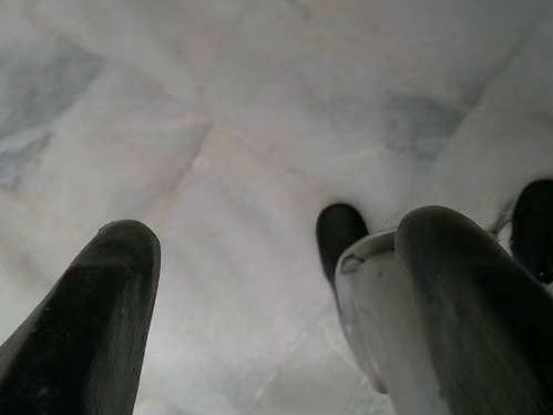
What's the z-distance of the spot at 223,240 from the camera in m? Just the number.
0.629
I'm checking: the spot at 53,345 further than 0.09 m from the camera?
nope
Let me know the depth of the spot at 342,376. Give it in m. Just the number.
0.625
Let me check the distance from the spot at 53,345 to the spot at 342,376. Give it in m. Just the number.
0.620
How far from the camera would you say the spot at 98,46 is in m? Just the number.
0.625
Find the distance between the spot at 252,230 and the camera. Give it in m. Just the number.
0.625
